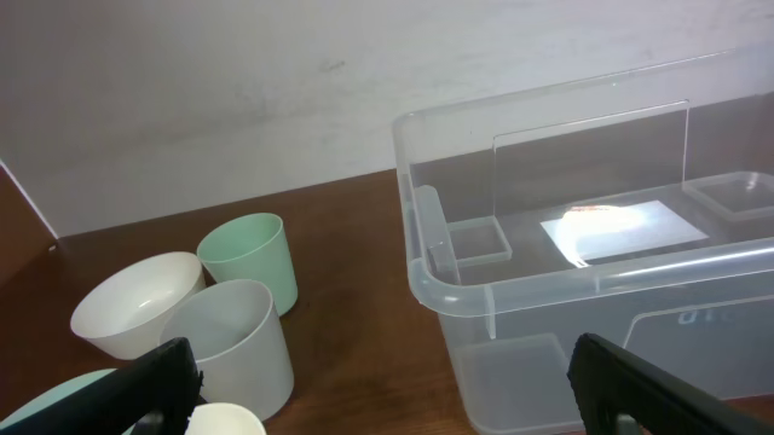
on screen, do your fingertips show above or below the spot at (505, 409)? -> Above.
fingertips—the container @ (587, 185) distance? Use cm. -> 39.4 cm.
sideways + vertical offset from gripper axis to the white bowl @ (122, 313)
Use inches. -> Left 10.7 in, then down 7.5 in.
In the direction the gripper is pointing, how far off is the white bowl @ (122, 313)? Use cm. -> 24.2 cm.
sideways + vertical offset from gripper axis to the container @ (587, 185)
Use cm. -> Right 21.3 cm, then down 8.1 cm.
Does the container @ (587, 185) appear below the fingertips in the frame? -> No.
